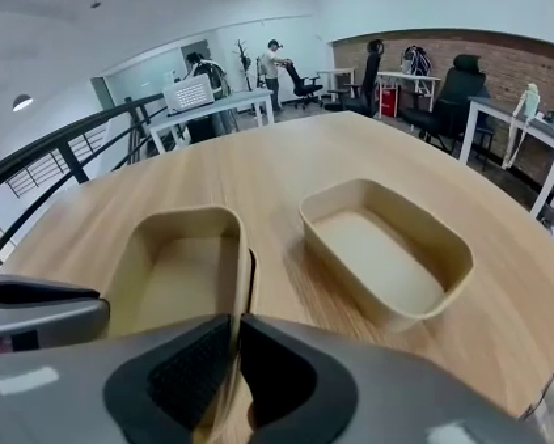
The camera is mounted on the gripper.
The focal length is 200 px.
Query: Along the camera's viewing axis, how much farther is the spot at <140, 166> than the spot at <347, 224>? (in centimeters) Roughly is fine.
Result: 29 centimetres
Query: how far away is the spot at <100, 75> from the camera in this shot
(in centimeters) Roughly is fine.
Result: 316 centimetres
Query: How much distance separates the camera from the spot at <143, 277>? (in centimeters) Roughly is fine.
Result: 13 centimetres
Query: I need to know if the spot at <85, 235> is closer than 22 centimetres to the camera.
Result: no
